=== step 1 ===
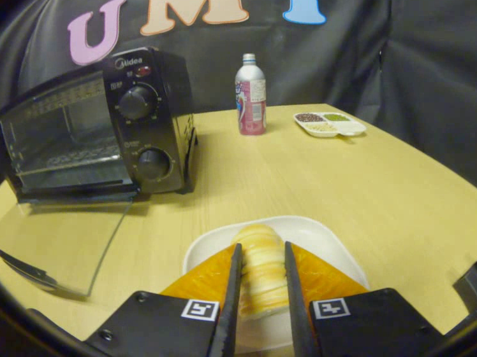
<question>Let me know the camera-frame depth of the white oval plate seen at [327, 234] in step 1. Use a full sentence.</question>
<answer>From where the picture was taken, the white oval plate seen at [327, 234] in step 1 is about 17.7 cm away.</answer>
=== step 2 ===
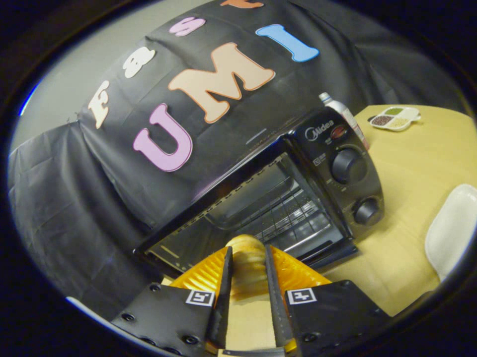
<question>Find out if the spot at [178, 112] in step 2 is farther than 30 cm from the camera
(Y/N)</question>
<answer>Y</answer>
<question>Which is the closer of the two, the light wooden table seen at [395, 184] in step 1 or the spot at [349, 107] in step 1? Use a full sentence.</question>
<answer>Comparing the light wooden table seen at [395, 184] in step 1 with the spot at [349, 107] in step 1, the nearer to the camera is the light wooden table seen at [395, 184] in step 1.</answer>
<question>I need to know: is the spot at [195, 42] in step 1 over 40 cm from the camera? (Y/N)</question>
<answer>Y</answer>
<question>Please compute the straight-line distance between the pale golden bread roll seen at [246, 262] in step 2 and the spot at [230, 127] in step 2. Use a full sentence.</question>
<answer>distance from the pale golden bread roll seen at [246, 262] in step 2 to the spot at [230, 127] in step 2 is roughly 56.7 cm</answer>
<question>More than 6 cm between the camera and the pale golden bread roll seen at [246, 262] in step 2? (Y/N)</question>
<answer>Y</answer>
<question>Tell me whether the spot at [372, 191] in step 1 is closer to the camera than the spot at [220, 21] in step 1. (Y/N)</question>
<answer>Y</answer>
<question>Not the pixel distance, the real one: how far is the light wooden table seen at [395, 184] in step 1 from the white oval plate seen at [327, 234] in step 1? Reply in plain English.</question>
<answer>Straight-line distance, the light wooden table seen at [395, 184] in step 1 to the white oval plate seen at [327, 234] in step 1: 16.5 cm.</answer>
